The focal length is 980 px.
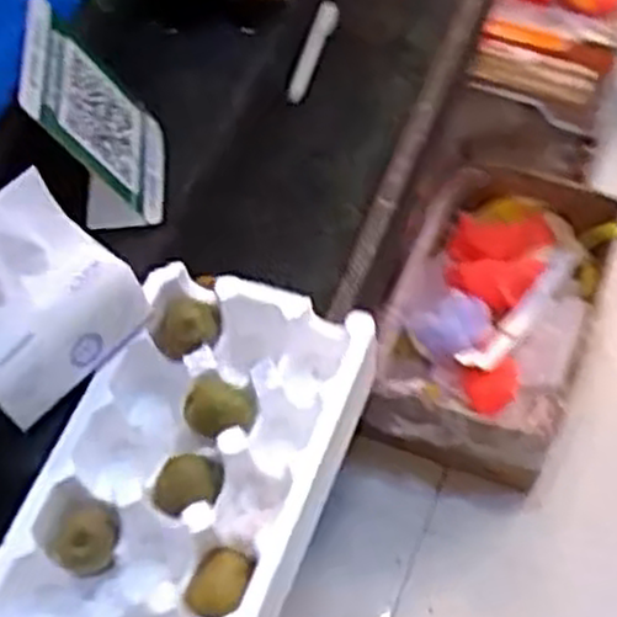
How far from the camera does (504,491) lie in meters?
1.632

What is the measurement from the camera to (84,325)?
0.704m

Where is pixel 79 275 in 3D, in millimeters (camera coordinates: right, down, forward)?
(-165, -24, 704)

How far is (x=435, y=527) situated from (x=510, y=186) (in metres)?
0.648

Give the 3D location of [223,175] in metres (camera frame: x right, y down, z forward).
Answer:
(-0.077, -0.120, 0.892)

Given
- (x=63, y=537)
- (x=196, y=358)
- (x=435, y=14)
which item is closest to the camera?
(x=63, y=537)

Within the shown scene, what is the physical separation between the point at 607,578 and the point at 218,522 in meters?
1.031

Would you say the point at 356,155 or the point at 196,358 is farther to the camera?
the point at 356,155

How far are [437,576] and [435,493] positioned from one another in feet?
0.465

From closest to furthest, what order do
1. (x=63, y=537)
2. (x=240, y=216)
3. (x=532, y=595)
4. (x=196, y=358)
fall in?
(x=63, y=537), (x=196, y=358), (x=240, y=216), (x=532, y=595)

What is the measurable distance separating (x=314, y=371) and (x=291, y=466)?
0.115 meters

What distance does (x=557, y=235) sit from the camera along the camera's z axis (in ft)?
5.731

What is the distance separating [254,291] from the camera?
0.767 meters

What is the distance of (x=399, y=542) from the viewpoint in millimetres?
1627

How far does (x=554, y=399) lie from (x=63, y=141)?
1003 millimetres

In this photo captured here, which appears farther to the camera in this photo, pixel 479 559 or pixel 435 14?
pixel 479 559

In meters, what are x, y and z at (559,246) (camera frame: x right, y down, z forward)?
(0.436, -0.106, 1.721)

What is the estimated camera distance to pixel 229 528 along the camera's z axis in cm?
69.6

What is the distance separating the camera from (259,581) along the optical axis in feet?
2.154

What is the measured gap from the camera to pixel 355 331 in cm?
74.1

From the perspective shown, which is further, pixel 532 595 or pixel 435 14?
pixel 532 595

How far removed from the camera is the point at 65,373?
71.0 centimetres

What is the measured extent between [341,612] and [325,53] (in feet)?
3.088
